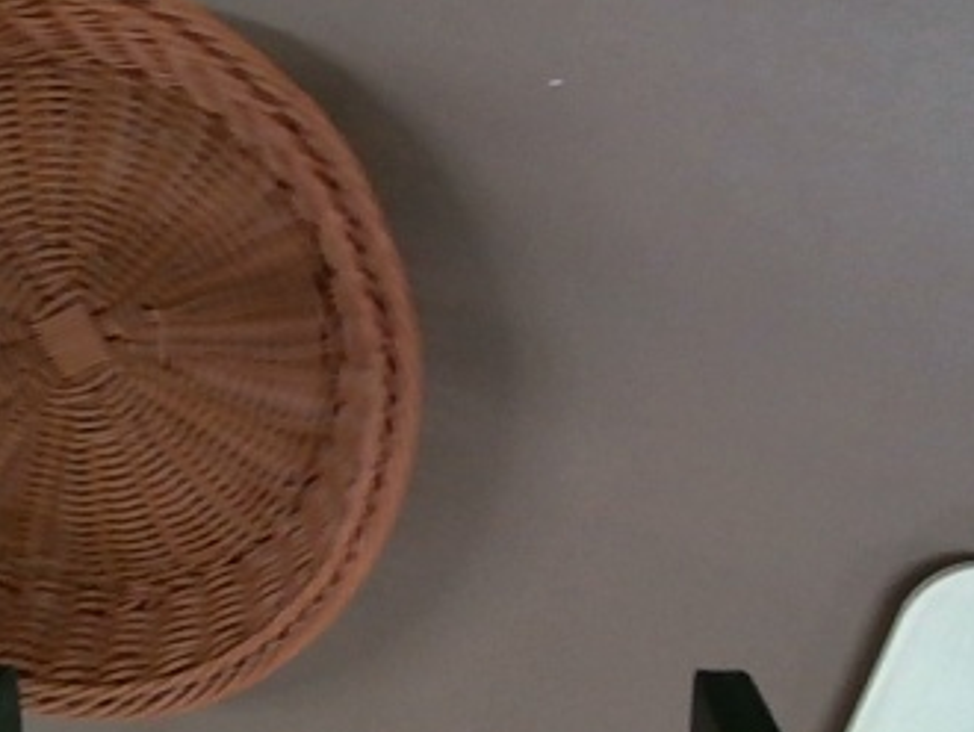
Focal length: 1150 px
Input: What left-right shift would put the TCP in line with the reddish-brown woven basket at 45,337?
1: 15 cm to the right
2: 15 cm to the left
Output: 2: 15 cm to the left
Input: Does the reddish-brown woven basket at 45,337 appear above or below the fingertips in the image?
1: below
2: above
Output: 2: above
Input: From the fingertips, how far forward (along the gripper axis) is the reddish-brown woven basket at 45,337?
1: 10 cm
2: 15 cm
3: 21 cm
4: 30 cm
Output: 4: 30 cm
